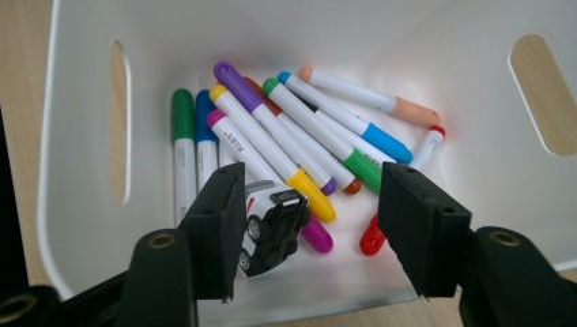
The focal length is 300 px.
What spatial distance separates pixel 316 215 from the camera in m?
0.23

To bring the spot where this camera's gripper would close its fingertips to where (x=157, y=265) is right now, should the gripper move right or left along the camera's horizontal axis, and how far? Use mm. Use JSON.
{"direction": "left", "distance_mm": 35}

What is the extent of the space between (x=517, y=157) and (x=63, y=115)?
25.9 centimetres

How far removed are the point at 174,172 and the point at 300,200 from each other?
10.0 centimetres

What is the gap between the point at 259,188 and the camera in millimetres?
190

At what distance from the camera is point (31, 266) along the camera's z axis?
7.85 inches

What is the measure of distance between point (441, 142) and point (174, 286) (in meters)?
0.27

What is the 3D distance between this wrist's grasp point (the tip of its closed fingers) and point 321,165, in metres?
0.13

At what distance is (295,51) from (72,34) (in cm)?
16.8

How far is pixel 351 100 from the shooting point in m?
0.27

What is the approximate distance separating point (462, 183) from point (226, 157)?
0.649 feet

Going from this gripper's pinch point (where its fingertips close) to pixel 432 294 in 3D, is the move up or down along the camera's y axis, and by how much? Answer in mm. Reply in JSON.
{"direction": "down", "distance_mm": 26}

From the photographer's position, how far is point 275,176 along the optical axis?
0.713 ft

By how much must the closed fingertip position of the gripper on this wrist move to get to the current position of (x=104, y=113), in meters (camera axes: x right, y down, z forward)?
(-0.086, -0.027, 0.011)

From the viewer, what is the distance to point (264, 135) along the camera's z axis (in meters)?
0.22

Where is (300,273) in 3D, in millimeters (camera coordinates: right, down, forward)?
(9, 80, 216)

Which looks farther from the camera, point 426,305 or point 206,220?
point 426,305

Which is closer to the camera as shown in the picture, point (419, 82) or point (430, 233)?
point (430, 233)

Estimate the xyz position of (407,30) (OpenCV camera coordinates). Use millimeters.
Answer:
(97, -107, 238)

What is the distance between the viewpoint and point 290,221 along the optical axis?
0.18 meters

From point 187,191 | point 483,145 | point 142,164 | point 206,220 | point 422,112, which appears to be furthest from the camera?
point 422,112

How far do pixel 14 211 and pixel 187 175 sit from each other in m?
0.16

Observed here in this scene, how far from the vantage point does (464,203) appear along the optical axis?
24.9cm

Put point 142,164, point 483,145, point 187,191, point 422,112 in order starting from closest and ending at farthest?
point 142,164
point 187,191
point 483,145
point 422,112

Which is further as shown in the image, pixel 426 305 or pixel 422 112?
pixel 422 112

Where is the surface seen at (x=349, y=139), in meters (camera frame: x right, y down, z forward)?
(0.052, -0.020, 0.250)

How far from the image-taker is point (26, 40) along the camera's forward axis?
0.813ft
